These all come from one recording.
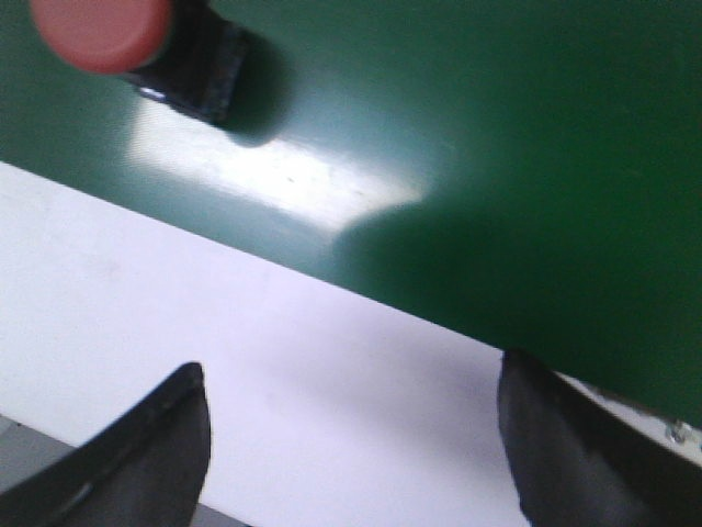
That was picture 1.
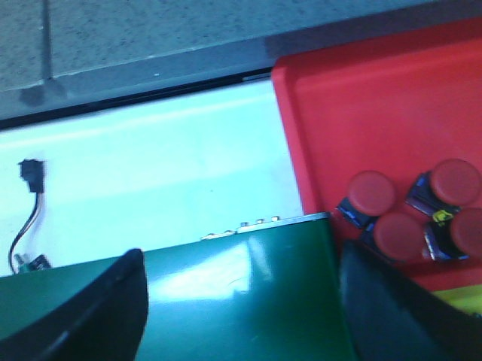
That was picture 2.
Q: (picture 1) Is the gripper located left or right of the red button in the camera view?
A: right
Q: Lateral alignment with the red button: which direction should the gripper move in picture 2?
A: right
